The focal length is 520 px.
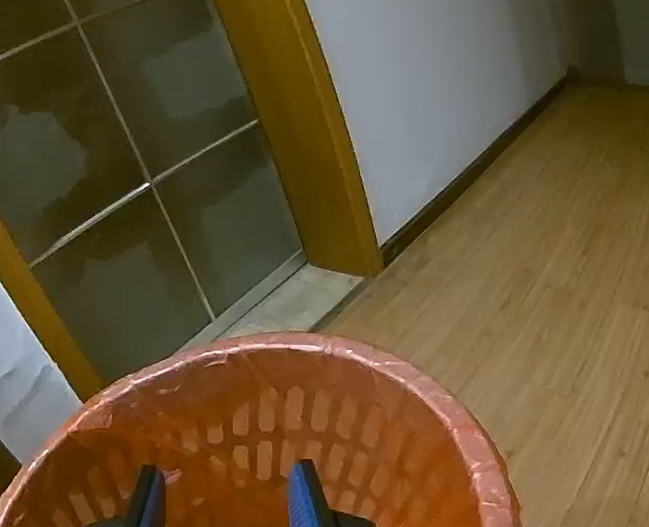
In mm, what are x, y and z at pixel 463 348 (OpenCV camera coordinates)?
(387, 220, 1370)

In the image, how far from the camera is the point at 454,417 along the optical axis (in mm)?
232

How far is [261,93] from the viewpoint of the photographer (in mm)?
1558

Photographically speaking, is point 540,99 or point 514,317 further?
point 540,99

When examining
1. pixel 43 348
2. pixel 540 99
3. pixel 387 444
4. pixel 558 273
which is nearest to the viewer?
pixel 387 444

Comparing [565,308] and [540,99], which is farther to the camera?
[540,99]

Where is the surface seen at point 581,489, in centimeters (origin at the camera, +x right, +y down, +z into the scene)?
(56.2, 43.5, 91.0)

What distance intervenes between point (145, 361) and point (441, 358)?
87.1 cm

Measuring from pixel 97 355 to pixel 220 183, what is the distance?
2.135 ft

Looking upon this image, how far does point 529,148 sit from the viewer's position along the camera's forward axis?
8.123ft

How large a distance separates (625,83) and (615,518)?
359.6 centimetres

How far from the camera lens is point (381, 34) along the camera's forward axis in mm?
1647

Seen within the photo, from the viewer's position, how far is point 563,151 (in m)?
2.363

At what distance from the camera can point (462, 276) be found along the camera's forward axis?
166.3 centimetres

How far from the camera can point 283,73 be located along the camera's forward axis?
1.456m

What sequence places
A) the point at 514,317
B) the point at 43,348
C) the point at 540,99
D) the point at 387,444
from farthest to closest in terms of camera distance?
the point at 540,99
the point at 514,317
the point at 43,348
the point at 387,444

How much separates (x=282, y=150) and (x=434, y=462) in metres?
1.492

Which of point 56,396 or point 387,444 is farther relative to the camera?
point 56,396

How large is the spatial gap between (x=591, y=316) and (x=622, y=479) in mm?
552

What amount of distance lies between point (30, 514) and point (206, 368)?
0.484 ft

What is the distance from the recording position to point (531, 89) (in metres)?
2.723

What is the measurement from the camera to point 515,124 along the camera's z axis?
8.451 feet

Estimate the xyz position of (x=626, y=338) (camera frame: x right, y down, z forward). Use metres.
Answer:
(0.845, 0.165, 1.239)
